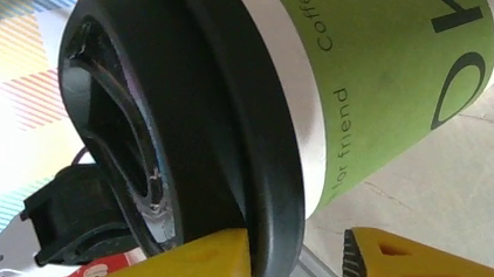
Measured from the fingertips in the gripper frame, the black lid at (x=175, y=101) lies 24 mm to the left, 30 mm up and 9 mm forward.
